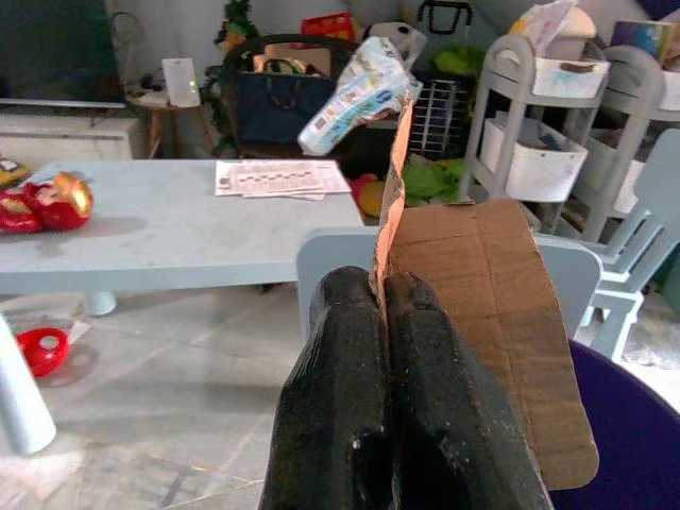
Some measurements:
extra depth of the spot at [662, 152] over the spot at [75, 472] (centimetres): 24.6
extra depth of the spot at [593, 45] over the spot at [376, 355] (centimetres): 121.8
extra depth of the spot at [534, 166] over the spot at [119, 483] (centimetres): 40.3
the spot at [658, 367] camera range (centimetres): 127.6
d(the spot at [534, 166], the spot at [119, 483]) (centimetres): 132.9
